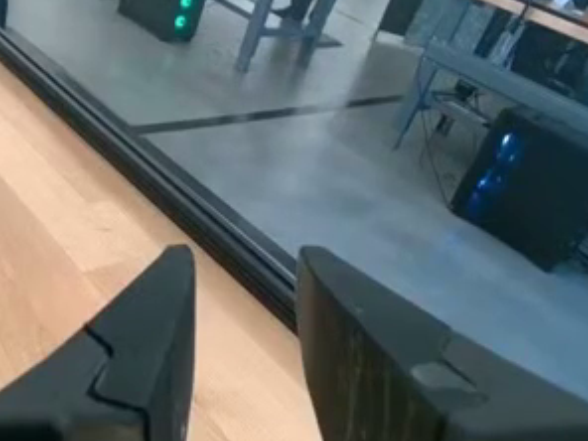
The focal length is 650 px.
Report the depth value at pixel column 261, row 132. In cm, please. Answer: Roughly 316.8 cm.
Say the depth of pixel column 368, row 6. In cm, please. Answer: That's 508.0 cm.
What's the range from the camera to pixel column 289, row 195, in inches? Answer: Maybe 107.8 in.
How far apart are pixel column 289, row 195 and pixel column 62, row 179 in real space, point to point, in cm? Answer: That's roughly 225.4 cm.
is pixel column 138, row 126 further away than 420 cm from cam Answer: No
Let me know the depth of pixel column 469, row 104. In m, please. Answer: Close to 4.041 m.
